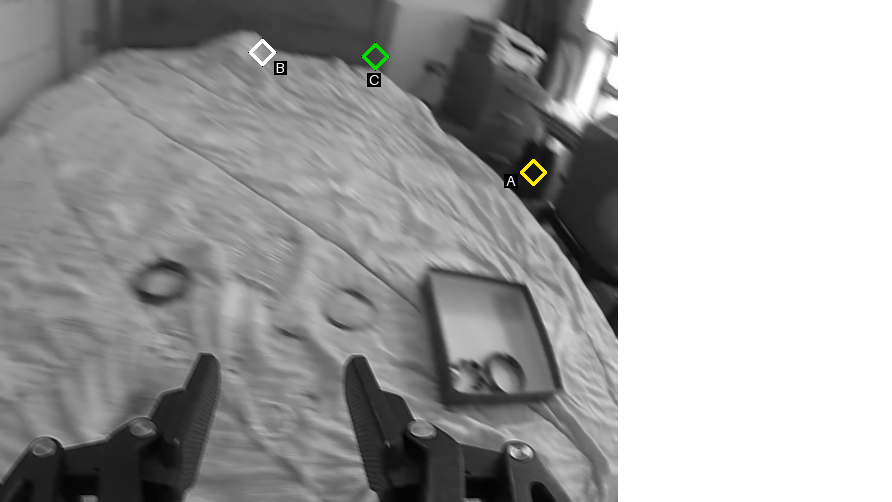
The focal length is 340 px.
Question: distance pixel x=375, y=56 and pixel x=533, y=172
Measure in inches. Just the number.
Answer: 42.4

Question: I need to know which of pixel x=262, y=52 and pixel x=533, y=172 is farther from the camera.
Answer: pixel x=533, y=172

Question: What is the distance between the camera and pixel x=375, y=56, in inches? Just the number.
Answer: 65.2

